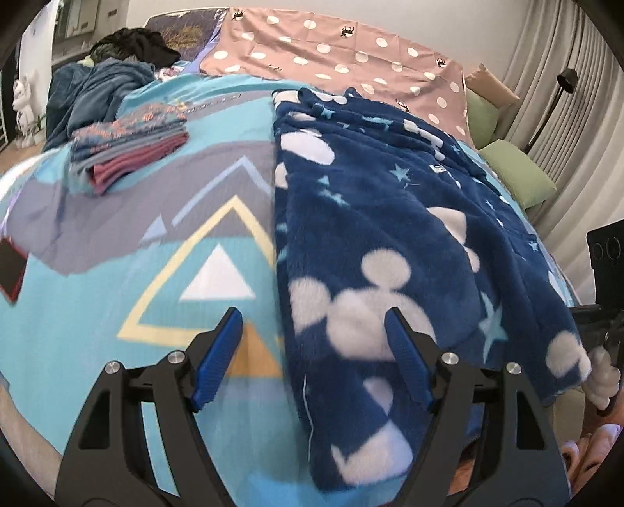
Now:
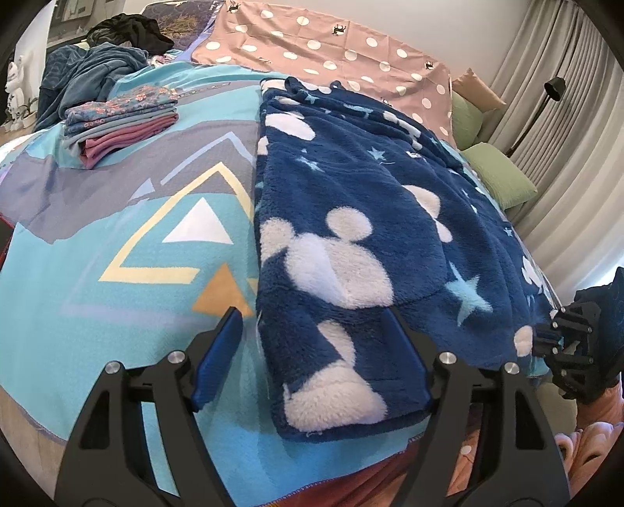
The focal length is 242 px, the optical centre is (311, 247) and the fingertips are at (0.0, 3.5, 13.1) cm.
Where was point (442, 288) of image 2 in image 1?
[476, 328]
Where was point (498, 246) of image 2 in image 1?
[524, 265]
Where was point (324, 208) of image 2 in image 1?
[357, 253]
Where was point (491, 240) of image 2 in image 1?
[518, 259]
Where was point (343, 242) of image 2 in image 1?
[382, 291]
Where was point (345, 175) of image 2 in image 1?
[372, 207]
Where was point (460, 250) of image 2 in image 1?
[489, 278]
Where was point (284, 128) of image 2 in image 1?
[302, 151]
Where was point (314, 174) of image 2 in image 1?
[340, 209]
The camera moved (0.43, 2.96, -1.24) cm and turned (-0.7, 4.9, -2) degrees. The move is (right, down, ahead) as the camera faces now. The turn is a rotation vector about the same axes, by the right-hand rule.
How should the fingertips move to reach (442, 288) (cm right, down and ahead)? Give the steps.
Match in image 1: (476, 328)
Lens distortion: too large to triangulate
Depth by eye ≈ 14.7 cm
Right of the camera ≈ 9.0 cm
Down from the camera ≈ 2.9 cm
Offset = (right, down, depth) − fingertips = (9.0, 2.9, 14.7) − (0.0, 3.5, 13.1) = (9.0, -0.6, 1.6) cm
Between the fingers? no
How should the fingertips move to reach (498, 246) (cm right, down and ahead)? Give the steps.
Match in image 1: (524, 265)
Lens distortion: too large to triangulate
Depth by eye ≈ 19.7 cm
Right of the camera ≈ 19.5 cm
Down from the camera ≈ -0.1 cm
Offset = (right, down, depth) − fingertips = (19.5, -0.1, 19.7) − (0.0, 3.5, 13.1) = (19.5, -3.6, 6.6) cm
Between the fingers? no
